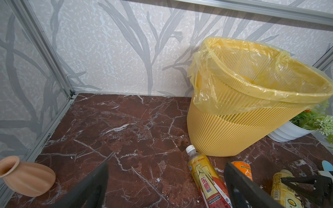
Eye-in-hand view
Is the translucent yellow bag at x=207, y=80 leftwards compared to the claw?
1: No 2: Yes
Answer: 1
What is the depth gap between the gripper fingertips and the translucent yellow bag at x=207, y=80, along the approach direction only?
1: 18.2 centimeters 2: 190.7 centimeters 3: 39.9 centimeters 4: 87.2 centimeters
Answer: 1
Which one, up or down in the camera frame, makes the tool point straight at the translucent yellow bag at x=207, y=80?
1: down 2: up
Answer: 2
